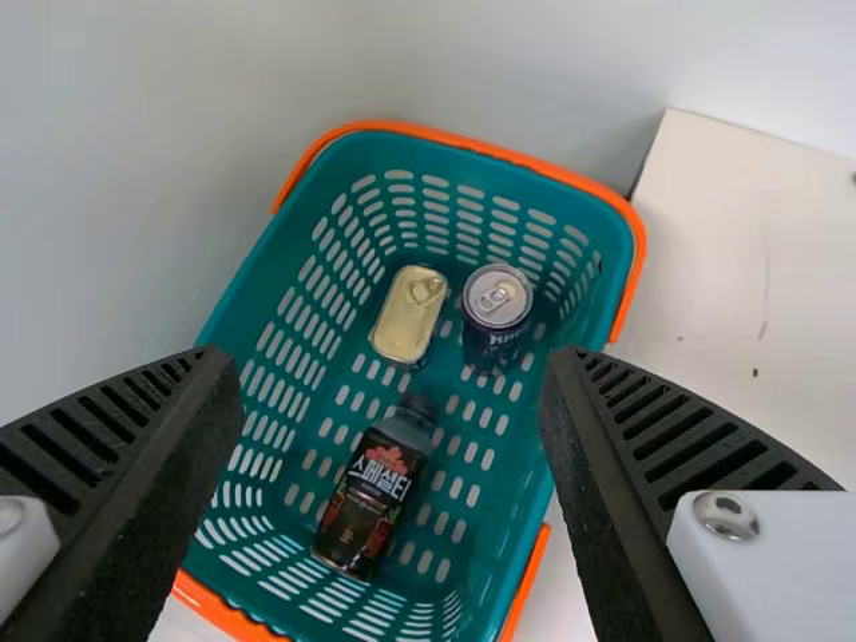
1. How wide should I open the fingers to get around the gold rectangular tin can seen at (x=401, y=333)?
2 inches
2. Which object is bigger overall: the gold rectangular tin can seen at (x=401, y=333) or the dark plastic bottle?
The dark plastic bottle
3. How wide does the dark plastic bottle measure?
2 inches
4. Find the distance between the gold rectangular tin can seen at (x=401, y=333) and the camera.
20 inches
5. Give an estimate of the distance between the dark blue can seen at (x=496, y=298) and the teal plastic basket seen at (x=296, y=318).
7 inches
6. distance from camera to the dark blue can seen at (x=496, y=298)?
16 inches
